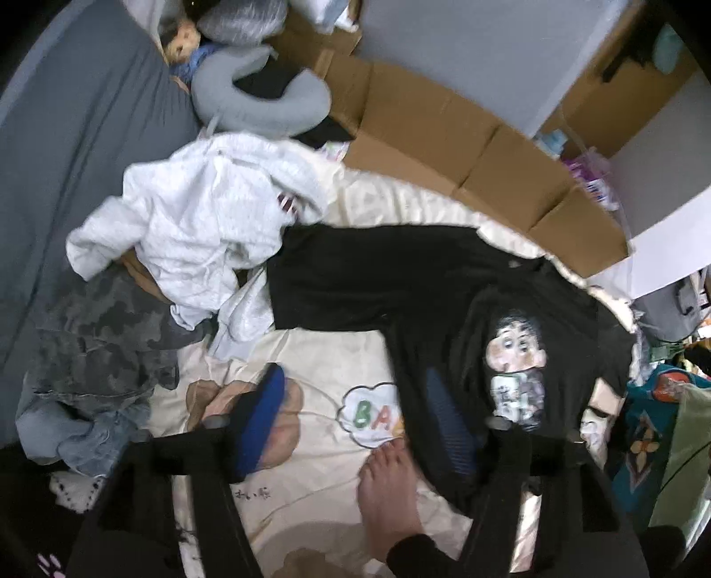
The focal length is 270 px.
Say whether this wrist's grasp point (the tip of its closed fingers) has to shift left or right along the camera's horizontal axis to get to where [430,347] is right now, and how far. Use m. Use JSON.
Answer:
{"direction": "right", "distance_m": 0.135}

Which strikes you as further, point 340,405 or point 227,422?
point 340,405

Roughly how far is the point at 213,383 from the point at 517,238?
733mm

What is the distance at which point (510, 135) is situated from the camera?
1.413 ft

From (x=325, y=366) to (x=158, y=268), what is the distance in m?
0.294

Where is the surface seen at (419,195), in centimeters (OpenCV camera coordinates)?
(14.7, -23.3, 58.3)

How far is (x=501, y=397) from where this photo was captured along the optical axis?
0.447m

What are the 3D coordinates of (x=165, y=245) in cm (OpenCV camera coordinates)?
(-20.3, -5.5, 23.8)

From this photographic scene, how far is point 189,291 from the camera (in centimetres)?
29.2

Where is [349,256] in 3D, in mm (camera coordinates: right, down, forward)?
(-11, -70, 469)

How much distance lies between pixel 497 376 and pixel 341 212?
444 mm

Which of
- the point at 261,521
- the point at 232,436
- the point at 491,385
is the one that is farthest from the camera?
the point at 491,385

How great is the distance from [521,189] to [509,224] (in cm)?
11.5

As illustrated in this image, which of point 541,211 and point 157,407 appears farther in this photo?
point 541,211

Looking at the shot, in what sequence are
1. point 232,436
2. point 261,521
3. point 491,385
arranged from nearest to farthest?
point 232,436, point 261,521, point 491,385

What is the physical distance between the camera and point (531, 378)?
466 mm

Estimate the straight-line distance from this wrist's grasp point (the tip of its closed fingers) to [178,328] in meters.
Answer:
0.294

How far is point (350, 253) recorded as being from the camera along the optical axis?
47.3cm

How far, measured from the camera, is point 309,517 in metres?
0.343

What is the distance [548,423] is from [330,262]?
1.864ft

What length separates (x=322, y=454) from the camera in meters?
0.388

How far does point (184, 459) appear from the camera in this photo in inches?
2.14

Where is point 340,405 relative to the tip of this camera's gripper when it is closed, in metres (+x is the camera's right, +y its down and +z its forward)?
(-0.024, 0.141, 0.288)

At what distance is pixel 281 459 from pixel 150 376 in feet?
0.756

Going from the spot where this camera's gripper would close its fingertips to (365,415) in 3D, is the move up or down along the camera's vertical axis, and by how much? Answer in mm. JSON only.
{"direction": "down", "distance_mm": 160}

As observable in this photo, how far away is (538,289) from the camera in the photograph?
1.803 ft

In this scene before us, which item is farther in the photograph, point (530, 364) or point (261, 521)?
point (530, 364)
